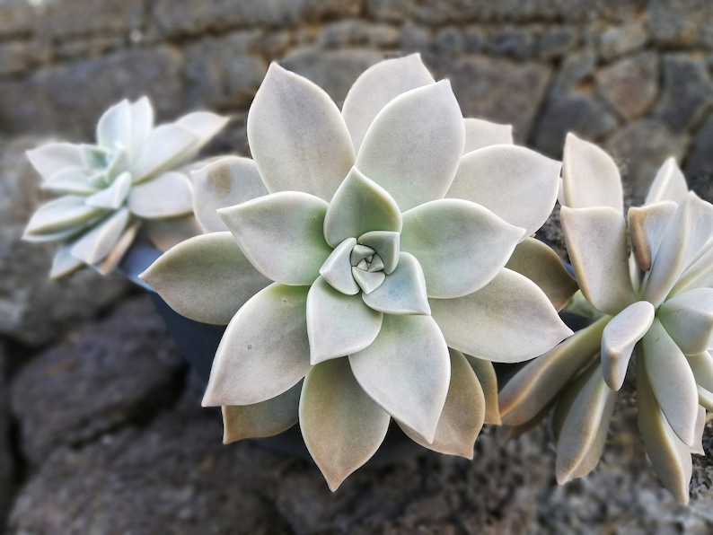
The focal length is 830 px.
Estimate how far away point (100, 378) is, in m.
0.392
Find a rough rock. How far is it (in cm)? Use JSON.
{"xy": [96, 381], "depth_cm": 39.0}
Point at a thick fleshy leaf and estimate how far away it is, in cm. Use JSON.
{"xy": [662, 439], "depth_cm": 23.0}
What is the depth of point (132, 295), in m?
0.482
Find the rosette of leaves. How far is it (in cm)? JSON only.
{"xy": [365, 267], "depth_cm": 22.2}
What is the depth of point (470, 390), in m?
0.224
